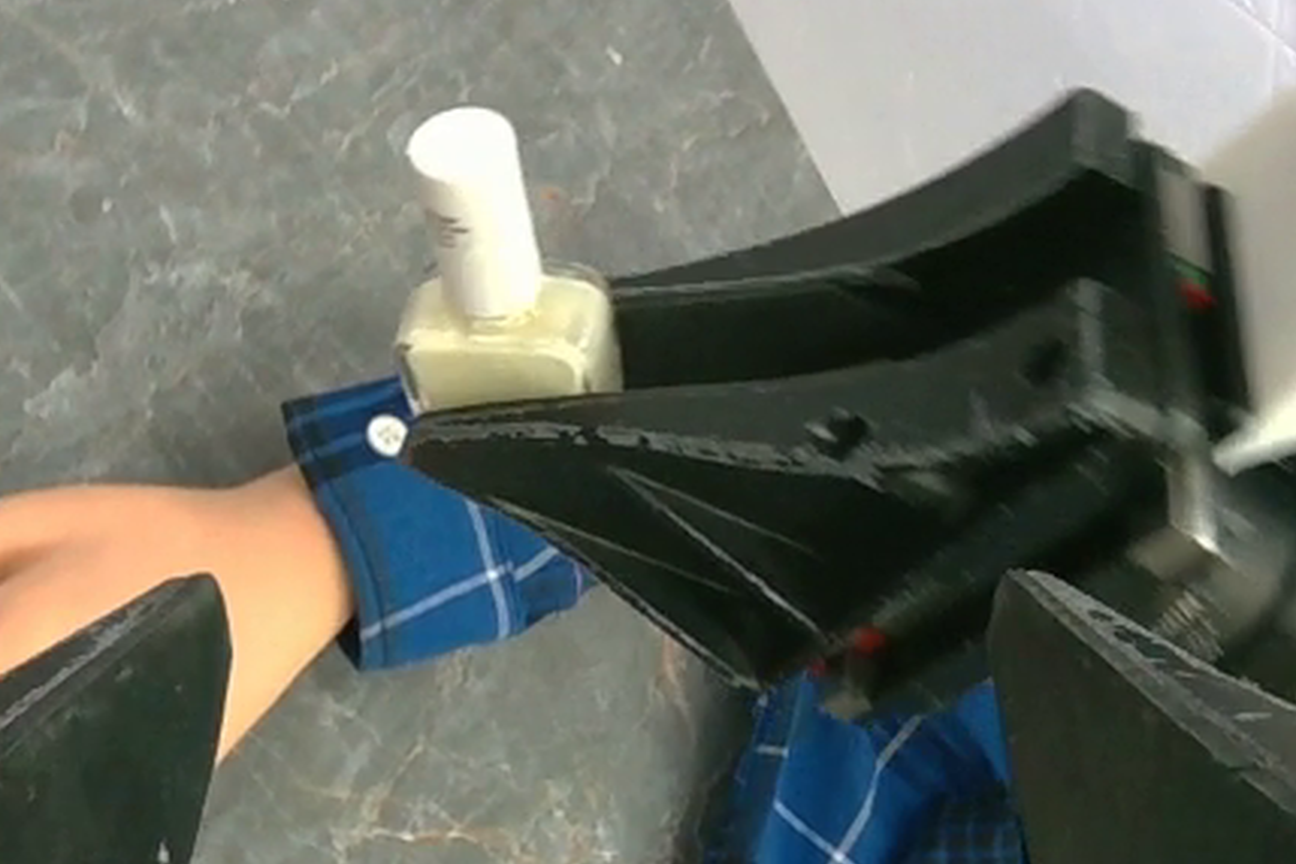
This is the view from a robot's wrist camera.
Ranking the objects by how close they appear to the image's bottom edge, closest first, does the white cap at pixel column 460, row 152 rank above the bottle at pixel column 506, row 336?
No
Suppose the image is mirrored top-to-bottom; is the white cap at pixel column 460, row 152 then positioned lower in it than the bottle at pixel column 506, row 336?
Yes
